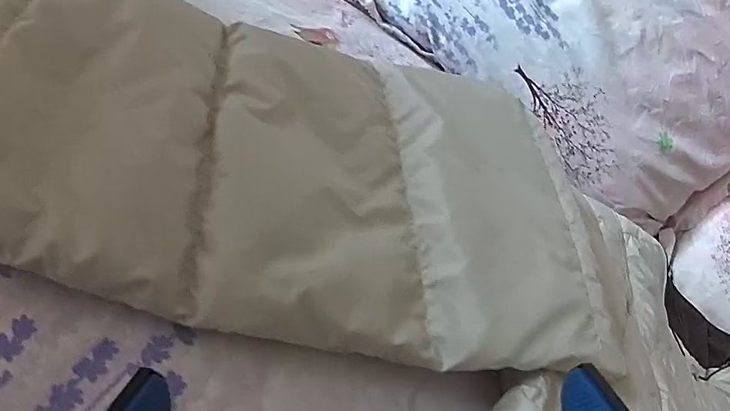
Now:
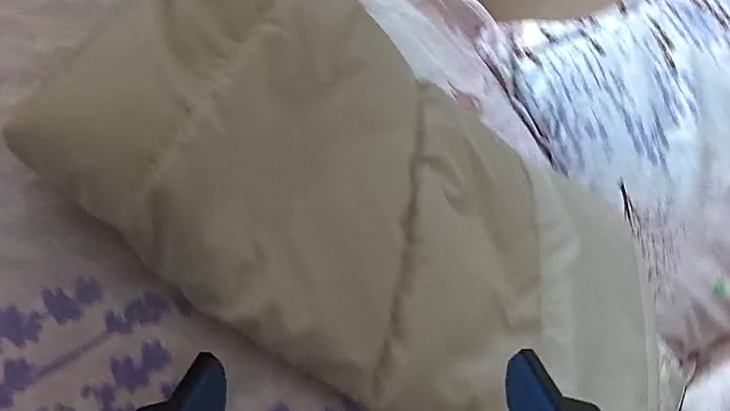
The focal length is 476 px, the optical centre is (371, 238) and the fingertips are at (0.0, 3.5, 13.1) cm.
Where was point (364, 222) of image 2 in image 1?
[143, 153]
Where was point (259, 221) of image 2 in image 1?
[35, 176]
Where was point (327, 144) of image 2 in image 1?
[94, 98]
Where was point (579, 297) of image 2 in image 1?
[449, 172]
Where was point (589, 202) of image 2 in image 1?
[458, 86]
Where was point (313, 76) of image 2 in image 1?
[76, 48]
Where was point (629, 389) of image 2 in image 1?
[543, 258]
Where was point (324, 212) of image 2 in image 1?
[98, 154]
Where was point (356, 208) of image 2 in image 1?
[134, 144]
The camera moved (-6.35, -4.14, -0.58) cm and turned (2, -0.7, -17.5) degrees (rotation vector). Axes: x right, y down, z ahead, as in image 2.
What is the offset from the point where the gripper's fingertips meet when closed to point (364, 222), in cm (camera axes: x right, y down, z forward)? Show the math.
Match in image 1: (143, 153)
Lens distortion: too large to triangulate
Depth ≈ 16.0 cm
Right of the camera = (x − centre x) × depth ÷ focal length = (364 − 371) × 16.0 ÷ 476 = -0.2 cm
Down from the camera = (y − centre y) × depth ÷ focal length = (222 − 238) × 16.0 ÷ 476 = -0.5 cm
Offset = (right, down, depth) − fingertips = (-0.2, -0.5, 16.0) − (0.0, 3.5, 13.1) = (-0.2, -4.0, 2.9) cm
Between the fingers? no
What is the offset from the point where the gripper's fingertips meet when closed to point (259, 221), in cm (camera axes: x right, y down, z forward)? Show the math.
Match in image 1: (35, 176)
Lens distortion: too large to triangulate
Depth ≈ 12.7 cm
Right of the camera = (x − centre x) × depth ÷ focal length = (259 − 371) × 12.7 ÷ 476 = -3.0 cm
Down from the camera = (y − centre y) × depth ÷ focal length = (221 − 238) × 12.7 ÷ 476 = -0.5 cm
Offset = (right, down, depth) − fingertips = (-3.0, -0.5, 12.7) − (0.0, 3.5, 13.1) = (-3.0, -4.0, -0.4) cm
Between the fingers? no
